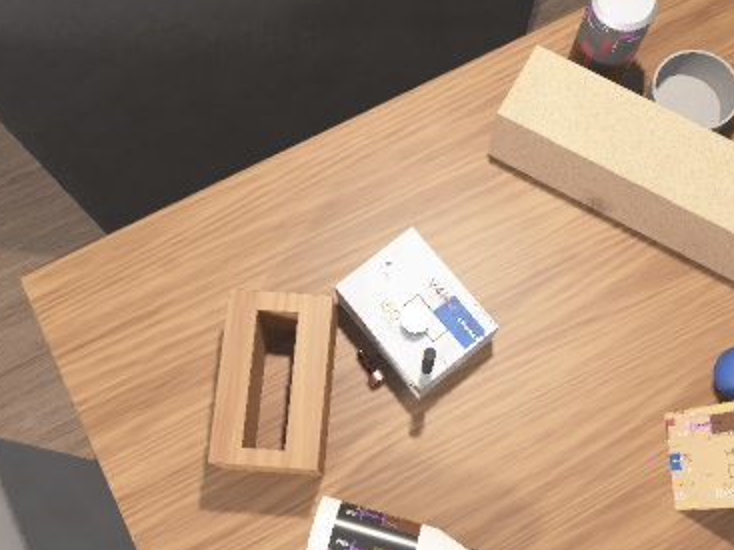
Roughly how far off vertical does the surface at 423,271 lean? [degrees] 90°
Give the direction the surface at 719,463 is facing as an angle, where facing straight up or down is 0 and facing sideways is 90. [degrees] 61°
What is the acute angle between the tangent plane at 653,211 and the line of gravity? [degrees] 0°
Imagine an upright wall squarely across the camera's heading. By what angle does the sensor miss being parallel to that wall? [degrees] 74°
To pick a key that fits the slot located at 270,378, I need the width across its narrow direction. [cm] 3 cm
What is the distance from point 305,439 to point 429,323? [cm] 13 cm
